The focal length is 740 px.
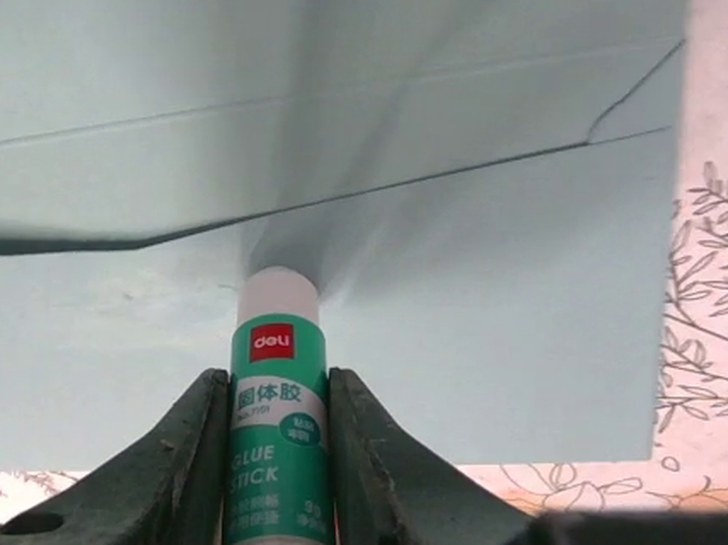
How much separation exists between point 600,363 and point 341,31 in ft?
0.31

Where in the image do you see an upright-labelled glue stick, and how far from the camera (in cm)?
(282, 361), 13.7 cm

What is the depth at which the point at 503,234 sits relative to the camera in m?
0.15

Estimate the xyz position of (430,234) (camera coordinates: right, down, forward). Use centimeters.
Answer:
(1.3, -0.8, 15.4)

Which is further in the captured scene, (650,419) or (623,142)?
(650,419)

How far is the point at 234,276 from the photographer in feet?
0.55

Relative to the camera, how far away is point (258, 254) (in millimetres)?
162

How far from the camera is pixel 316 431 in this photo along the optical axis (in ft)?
0.42

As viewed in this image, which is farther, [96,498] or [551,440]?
[551,440]

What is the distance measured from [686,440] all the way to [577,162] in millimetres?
85

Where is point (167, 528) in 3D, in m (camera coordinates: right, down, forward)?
(-0.021, 0.027, 0.075)

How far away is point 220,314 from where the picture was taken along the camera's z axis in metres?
0.17

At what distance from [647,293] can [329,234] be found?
0.07 meters

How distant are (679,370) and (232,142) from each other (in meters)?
0.11

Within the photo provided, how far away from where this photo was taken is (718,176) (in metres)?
0.14

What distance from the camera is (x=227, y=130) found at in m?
0.14

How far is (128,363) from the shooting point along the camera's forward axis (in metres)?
0.19

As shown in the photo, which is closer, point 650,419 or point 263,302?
point 263,302
